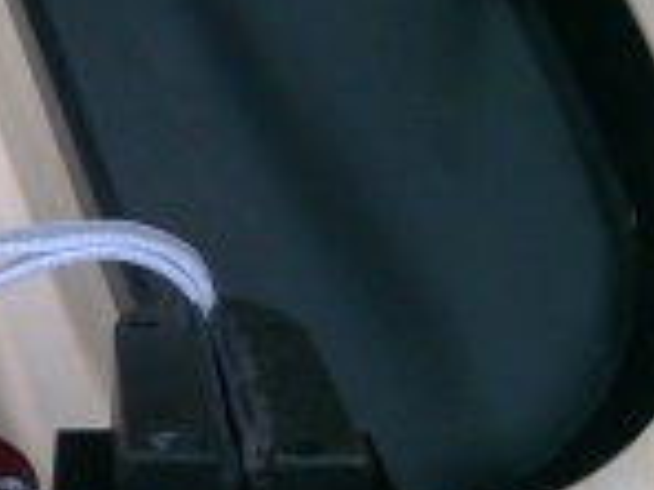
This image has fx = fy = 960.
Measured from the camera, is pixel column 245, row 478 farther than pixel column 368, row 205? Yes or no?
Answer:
no
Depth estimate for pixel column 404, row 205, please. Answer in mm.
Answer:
The z-distance from the camera to pixel column 404, row 205 is 282 millimeters.
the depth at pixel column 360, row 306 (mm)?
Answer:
Pixel column 360, row 306 is at a depth of 270 millimeters.
